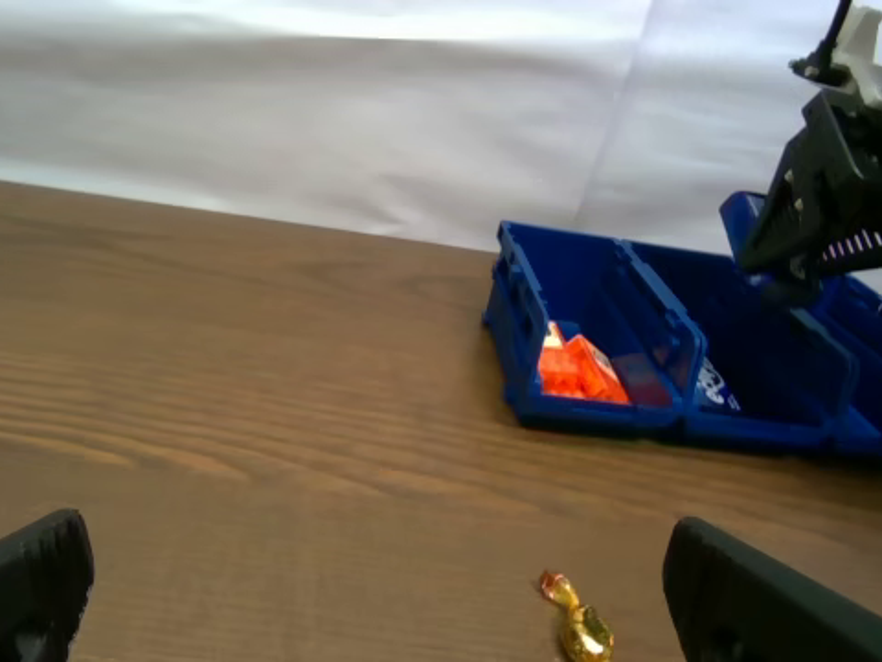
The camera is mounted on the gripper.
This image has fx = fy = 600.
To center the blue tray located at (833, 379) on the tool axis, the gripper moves 27 cm to the right and 12 cm down.
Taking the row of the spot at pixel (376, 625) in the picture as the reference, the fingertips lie above it.
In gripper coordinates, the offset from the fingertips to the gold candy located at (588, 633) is 9 cm to the right, 16 cm down and 11 cm forward.
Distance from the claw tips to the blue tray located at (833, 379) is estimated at 40 cm.
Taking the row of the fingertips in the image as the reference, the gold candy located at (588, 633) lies below it.
